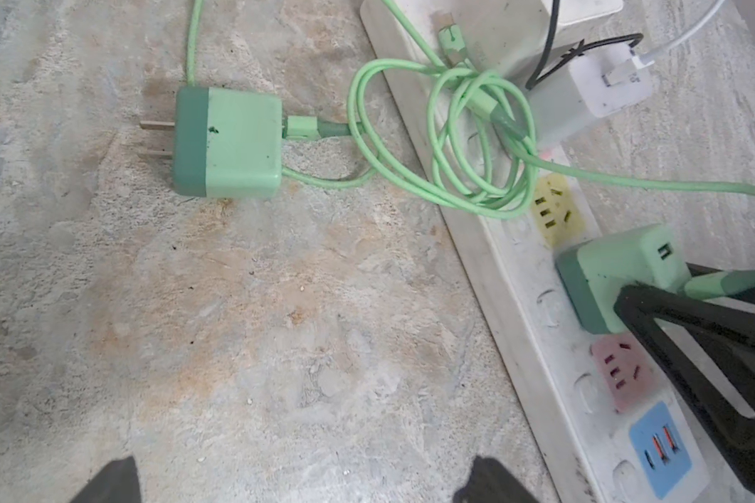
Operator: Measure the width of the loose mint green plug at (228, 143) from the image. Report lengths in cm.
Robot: 4.4 centimeters
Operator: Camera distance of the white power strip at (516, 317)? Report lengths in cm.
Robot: 24.8 centimeters
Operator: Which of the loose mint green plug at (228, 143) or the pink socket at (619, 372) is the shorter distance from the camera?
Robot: the loose mint green plug
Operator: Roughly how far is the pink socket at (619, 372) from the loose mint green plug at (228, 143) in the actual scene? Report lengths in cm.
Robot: 24.0 centimeters
